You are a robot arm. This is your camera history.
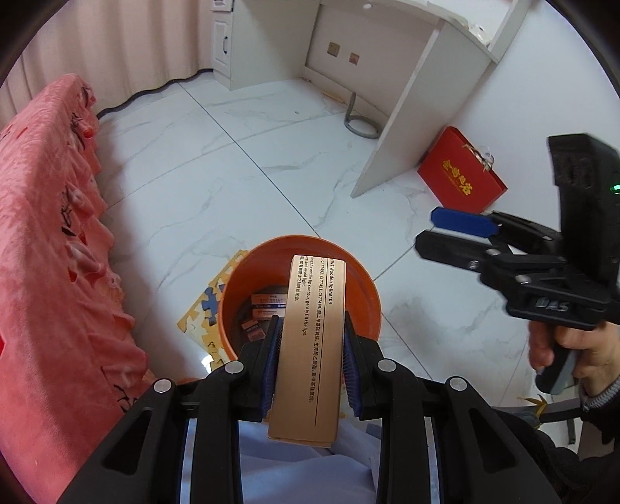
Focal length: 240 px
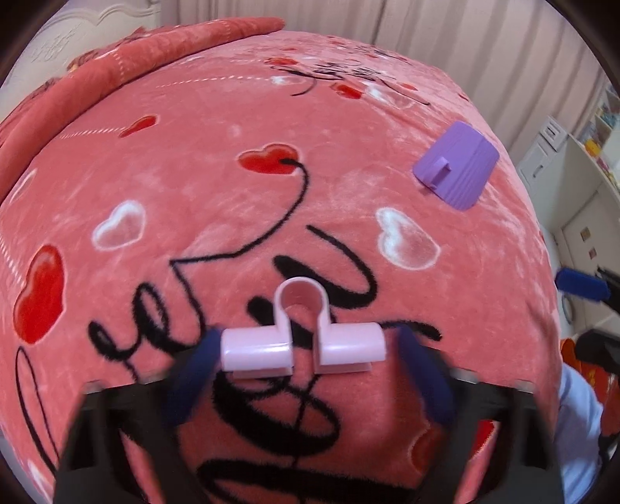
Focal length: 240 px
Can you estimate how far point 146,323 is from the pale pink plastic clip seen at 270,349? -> They're about 0.073 metres apart.
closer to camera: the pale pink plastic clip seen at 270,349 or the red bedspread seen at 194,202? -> Pretty sure it's the pale pink plastic clip.
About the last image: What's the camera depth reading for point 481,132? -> Roughly 0.318 metres.
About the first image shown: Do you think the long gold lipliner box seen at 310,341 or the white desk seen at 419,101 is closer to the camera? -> Looks like the long gold lipliner box.
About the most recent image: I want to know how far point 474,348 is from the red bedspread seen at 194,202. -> Somewhere around 0.205 metres.
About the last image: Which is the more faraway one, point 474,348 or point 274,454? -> Point 474,348 is more distant.
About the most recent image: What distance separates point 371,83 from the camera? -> Estimated at 0.331 metres.
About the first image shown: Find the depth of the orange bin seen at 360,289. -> About 0.373 metres from the camera.
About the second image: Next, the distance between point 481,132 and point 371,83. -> Best guess: 0.237 metres.
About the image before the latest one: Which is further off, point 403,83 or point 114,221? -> Point 403,83 is the more distant one.
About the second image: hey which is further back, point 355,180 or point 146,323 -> That's point 355,180.
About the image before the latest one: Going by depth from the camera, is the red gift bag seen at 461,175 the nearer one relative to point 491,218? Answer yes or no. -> No.
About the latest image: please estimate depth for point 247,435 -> Approximately 0.086 metres.
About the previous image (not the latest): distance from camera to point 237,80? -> Roughly 1.051 metres.
